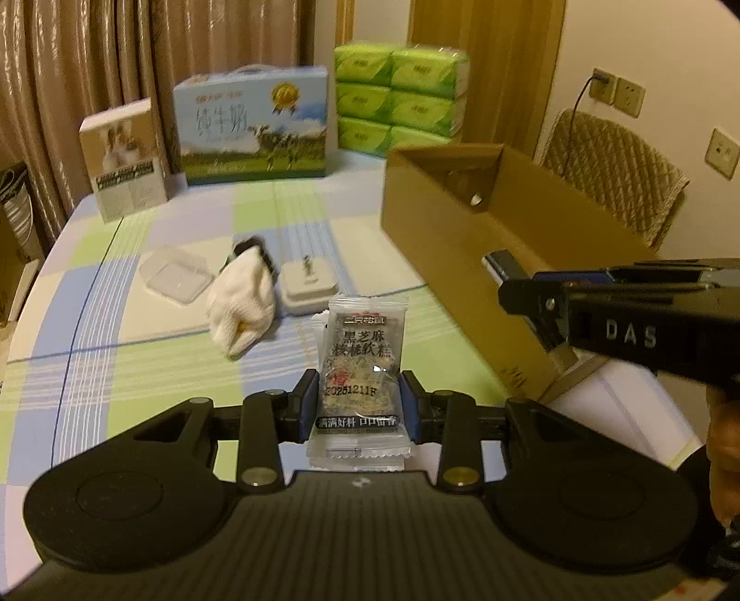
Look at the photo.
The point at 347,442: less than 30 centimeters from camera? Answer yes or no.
yes

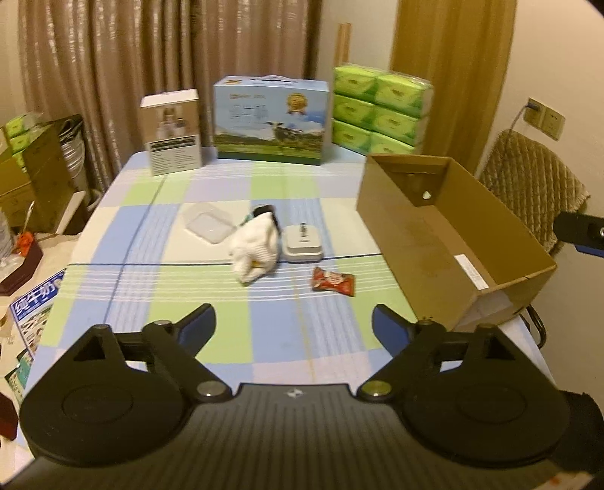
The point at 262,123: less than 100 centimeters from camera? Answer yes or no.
yes

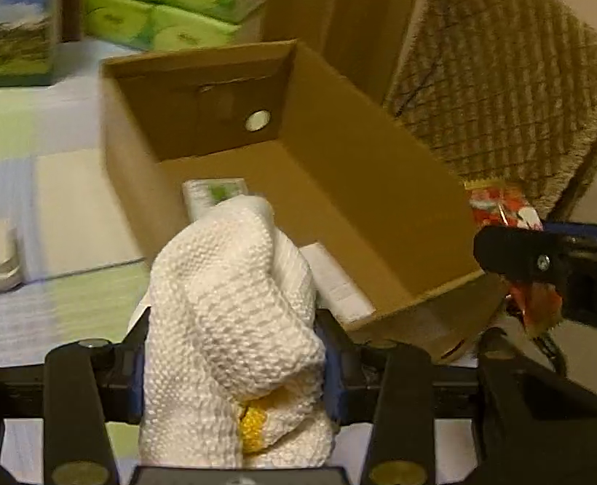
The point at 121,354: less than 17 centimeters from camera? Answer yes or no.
yes

